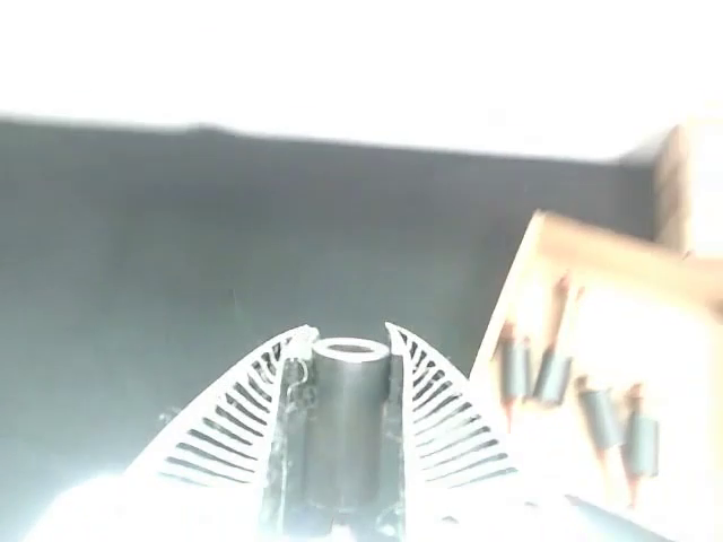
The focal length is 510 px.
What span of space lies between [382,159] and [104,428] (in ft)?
1.046

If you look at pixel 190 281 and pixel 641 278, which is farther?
pixel 190 281

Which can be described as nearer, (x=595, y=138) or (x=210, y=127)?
(x=595, y=138)

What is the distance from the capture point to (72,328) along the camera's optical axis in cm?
44.6

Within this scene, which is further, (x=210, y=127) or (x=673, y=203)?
(x=210, y=127)

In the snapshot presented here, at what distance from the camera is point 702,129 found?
1.173ft

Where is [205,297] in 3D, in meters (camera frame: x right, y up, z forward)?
(-0.128, -0.028, 0.436)

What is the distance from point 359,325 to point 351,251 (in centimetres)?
6.8

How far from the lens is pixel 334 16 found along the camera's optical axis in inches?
14.57

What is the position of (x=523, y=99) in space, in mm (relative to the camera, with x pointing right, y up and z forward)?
(128, 126, 394)

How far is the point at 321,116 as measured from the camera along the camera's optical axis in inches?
18.28

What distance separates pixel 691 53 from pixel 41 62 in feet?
1.785

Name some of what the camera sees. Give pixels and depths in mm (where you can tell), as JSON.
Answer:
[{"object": "dark grey sleeve", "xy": [341, 425]}, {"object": "cardboard box", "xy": [665, 328], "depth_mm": 342}]

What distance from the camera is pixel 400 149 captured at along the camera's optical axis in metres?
0.469

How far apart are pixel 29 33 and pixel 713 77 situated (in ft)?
1.807

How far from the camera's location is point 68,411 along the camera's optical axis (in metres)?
0.408

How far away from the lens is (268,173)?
0.488 m

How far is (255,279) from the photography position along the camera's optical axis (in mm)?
435
